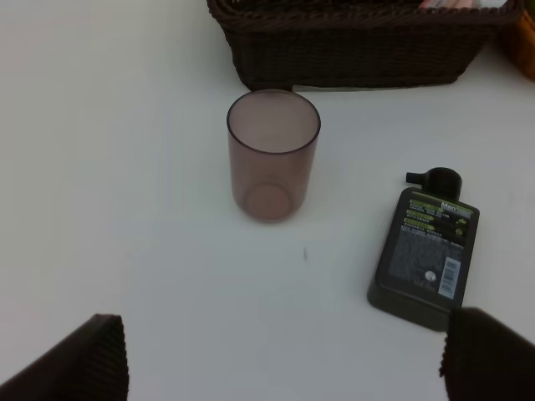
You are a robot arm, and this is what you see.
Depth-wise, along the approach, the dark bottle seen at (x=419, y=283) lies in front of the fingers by 216 millimetres.
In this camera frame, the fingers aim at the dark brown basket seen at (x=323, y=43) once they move up.
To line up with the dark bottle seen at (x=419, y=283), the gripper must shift right.
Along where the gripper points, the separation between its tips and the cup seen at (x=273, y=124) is 304 millimetres.
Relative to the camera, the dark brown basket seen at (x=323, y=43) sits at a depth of 471 millimetres.
